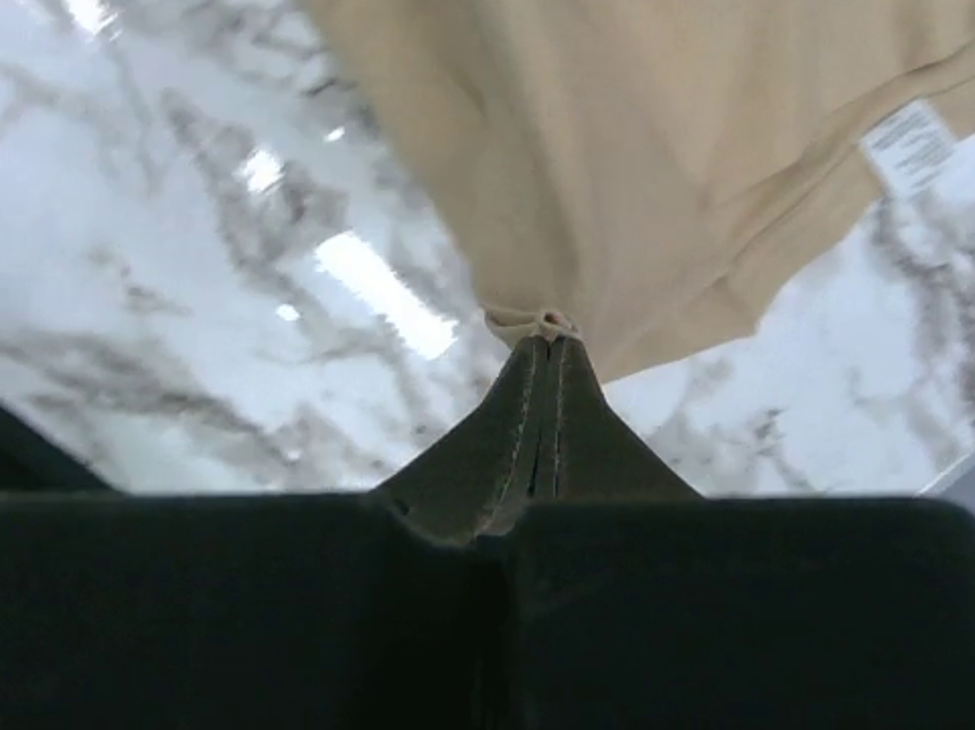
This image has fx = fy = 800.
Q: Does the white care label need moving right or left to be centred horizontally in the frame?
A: left
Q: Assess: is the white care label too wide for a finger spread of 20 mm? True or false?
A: True.
